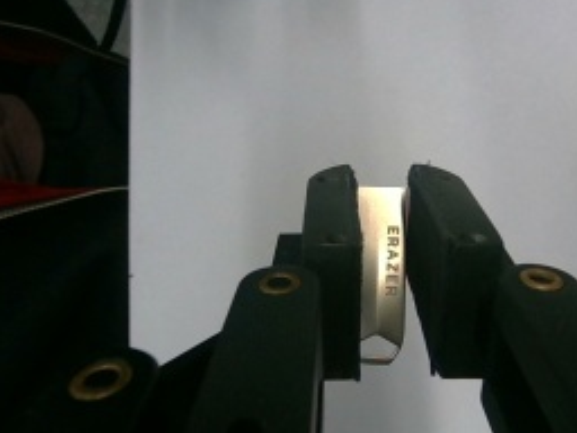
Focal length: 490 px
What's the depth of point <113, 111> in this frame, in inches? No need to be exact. ~14 in
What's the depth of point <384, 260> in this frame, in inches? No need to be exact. ~4 in
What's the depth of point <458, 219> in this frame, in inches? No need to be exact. ~3 in
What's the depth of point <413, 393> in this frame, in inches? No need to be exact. ~8 in
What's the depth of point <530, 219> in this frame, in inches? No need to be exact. ~8 in
